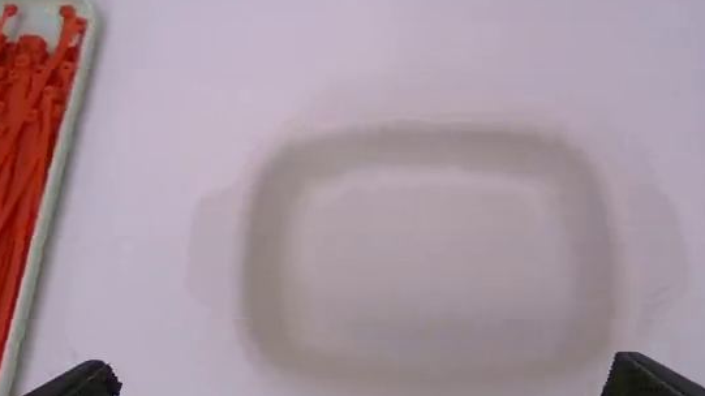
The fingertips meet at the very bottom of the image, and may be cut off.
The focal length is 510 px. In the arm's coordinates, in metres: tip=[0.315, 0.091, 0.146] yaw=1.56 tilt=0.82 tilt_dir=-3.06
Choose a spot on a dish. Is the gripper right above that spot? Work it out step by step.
Dish: at (430, 136)
Where the gripper would land: (396, 389)
Offset right in the picture ≈ 0.023 m
Offset up in the picture ≈ 0.129 m
Picture right, in the arm's axes = (cos(yaw), sin(yaw)) = (cos(1.56), sin(1.56)) = (0.011, 1.000)
Picture up, in the arm's axes = (-sin(yaw), cos(yaw)) = (-1.000, 0.011)
Move = offset right × picture right + offset up × picture up = 0.023 × (0.011, 1.000) + 0.129 × (-1.000, 0.011) = (-0.129, 0.024) m
New position = tip + move = (0.315, 0.091) + (-0.129, 0.024) = (0.186, 0.115) m
Length of the move = √((-0.129)² + 0.024²) = 0.131 m
Lined up (within 0.02 m)? 0.131 ≥ 0.02, so no
